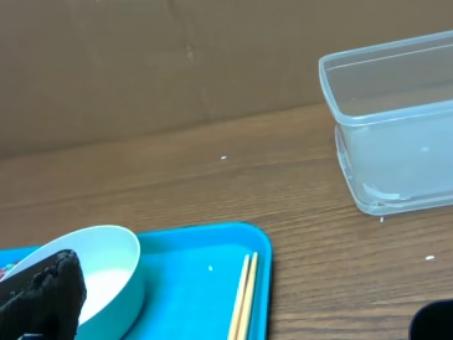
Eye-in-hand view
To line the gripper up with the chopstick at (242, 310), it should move 0.02 meters to the left and 0.18 meters down.
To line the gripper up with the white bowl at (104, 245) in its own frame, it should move 0.15 meters to the left and 0.18 meters down.
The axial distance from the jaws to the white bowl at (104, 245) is 0.21 meters.
